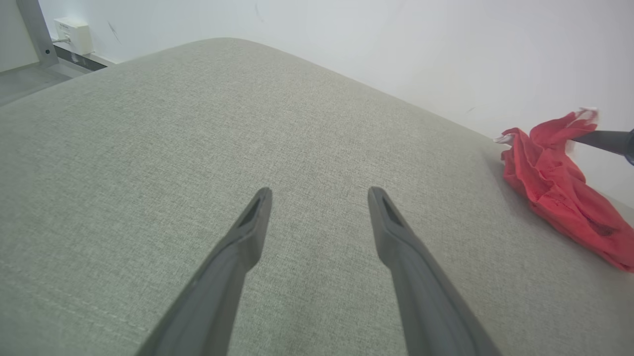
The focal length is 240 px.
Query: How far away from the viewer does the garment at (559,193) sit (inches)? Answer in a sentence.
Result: From where the picture was taken, the garment at (559,193) is about 9.4 inches away.
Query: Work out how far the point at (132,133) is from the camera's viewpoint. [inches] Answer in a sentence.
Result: From the viewpoint of this photo, the point at (132,133) is 8.0 inches away.
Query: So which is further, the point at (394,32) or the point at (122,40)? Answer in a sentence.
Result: For the point at (394,32) versus the point at (122,40), the deeper object is the point at (122,40).
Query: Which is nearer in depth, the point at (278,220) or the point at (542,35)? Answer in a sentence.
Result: In the comparison between the point at (278,220) and the point at (542,35), the closer to the camera is the point at (278,220).
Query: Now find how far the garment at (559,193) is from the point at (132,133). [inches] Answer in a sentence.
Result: The straight-line distance between the point at (132,133) and the garment at (559,193) is 16.3 inches.
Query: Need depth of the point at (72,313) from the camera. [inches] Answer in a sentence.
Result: The depth of the point at (72,313) is 4.9 inches.
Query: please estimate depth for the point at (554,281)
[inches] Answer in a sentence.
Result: In this image, the depth of the point at (554,281) is roughly 8.5 inches.
